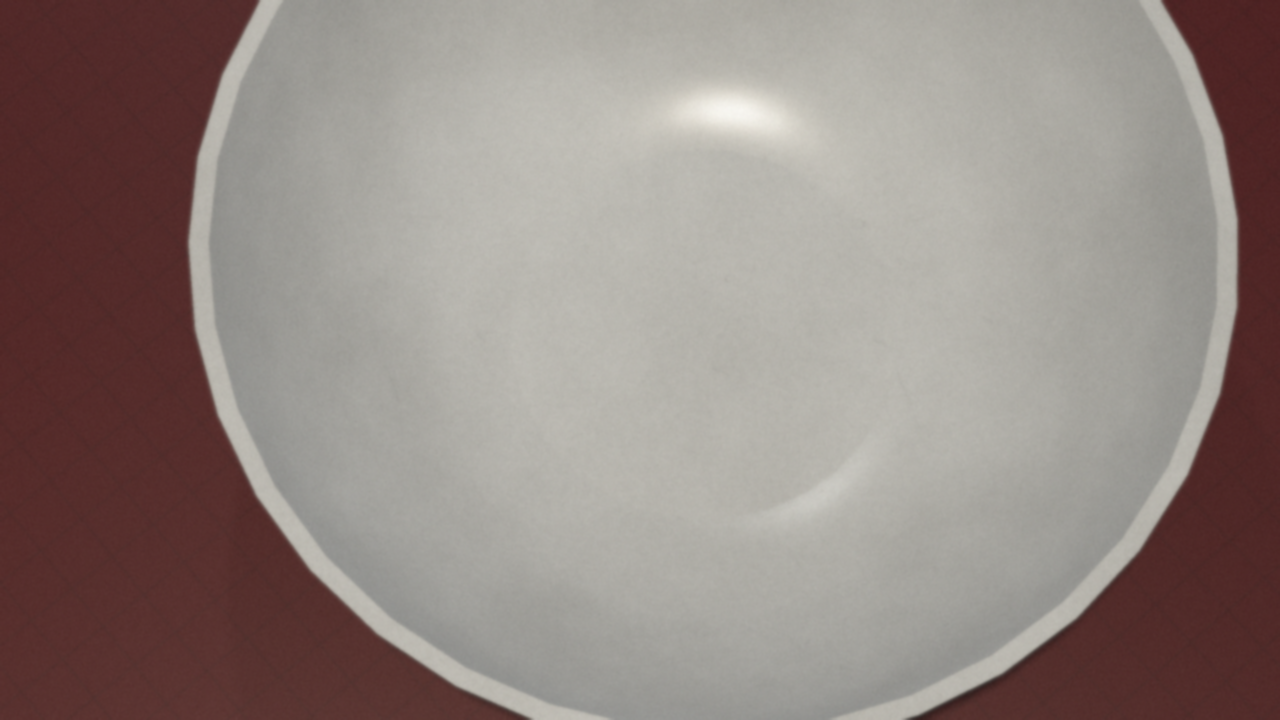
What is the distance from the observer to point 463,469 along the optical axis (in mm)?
527

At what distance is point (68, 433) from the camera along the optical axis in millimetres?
537

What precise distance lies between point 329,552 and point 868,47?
0.439 ft

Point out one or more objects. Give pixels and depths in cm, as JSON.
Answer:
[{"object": "bowl", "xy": [714, 332], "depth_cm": 53.9}]

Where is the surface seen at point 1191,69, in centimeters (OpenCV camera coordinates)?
(8.6, -4.5, 49.9)

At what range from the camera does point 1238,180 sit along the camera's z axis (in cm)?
55.2

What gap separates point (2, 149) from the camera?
1.811 feet

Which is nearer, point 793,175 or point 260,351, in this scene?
point 260,351

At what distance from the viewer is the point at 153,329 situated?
21.37 inches

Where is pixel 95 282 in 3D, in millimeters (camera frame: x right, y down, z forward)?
(-92, -13, 545)

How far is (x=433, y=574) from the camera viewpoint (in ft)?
1.65

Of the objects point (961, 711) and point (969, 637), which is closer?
point (969, 637)

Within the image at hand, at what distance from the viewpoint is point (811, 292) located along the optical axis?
0.54 m

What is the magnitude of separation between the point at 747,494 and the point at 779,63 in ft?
0.25

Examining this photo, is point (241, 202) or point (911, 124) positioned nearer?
point (241, 202)

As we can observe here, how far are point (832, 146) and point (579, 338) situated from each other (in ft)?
0.18

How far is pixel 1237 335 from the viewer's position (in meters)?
0.54

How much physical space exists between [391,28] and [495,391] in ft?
0.20
